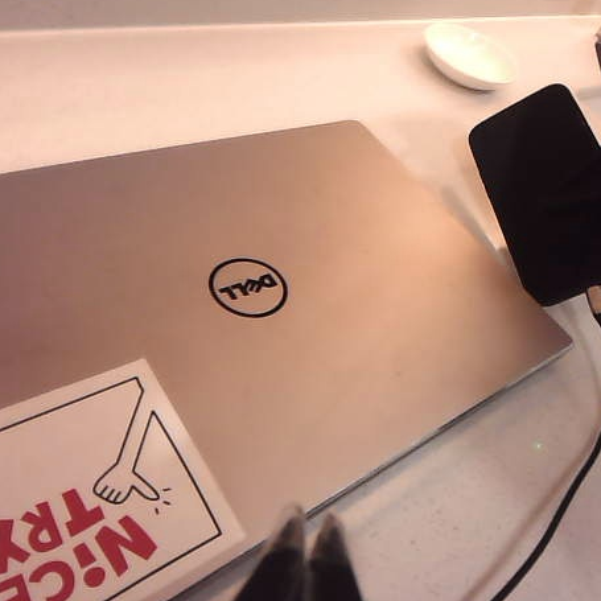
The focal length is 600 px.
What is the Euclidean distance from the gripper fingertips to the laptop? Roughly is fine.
Approximately 0.21 m.
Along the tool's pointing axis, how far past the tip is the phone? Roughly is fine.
Approximately 0.33 m.
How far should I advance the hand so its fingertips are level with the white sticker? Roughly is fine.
Approximately 0.09 m.
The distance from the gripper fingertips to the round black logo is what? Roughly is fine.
Approximately 0.22 m.
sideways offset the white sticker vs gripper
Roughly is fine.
0.10 m to the left.
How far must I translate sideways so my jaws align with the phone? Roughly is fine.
0.13 m to the right.
